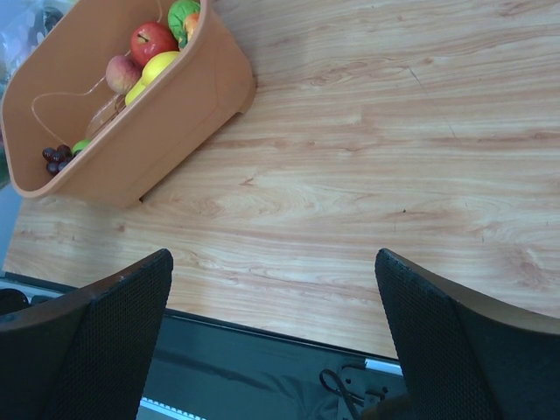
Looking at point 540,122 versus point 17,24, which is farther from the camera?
point 17,24

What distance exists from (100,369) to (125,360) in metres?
0.015

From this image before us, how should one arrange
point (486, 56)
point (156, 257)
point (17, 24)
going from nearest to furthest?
point (156, 257) → point (486, 56) → point (17, 24)

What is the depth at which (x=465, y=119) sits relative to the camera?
0.397 meters

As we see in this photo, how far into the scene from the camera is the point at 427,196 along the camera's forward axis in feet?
1.298

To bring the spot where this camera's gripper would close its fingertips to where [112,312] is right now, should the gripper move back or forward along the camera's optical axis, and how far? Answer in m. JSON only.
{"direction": "back", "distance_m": 0.055}

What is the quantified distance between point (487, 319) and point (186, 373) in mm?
483

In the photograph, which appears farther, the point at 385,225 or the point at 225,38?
the point at 225,38

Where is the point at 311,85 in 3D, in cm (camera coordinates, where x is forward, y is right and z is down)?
(50.1, 5.2, -18.3)

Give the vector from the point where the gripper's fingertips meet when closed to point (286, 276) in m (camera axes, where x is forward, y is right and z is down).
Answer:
(0.299, 0.015, 0.069)

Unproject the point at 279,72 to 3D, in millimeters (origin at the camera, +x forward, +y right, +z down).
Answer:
(532, 5, -214)

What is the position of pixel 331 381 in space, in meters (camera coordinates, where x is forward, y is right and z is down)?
(0.390, 0.064, 0.201)

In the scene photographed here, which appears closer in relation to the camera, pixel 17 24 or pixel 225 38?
pixel 225 38

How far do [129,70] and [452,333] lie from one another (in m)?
0.639

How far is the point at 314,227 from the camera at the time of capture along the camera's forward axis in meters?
0.447

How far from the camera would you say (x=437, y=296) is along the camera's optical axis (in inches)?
3.65

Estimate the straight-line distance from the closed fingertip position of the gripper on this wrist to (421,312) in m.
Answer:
0.066

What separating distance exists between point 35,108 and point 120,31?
20.1 cm

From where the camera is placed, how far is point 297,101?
50.4cm

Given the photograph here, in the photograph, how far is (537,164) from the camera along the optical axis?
35.5 cm

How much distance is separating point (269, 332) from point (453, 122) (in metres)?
0.348

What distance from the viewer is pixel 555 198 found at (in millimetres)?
342

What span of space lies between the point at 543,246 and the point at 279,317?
30.2cm

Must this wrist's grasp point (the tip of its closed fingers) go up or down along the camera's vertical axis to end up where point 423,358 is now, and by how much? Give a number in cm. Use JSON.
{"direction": "down", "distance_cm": 2.5}

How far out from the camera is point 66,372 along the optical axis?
7.4 cm

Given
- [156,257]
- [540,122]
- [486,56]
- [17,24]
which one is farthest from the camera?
[17,24]

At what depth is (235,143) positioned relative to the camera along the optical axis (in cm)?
53.5
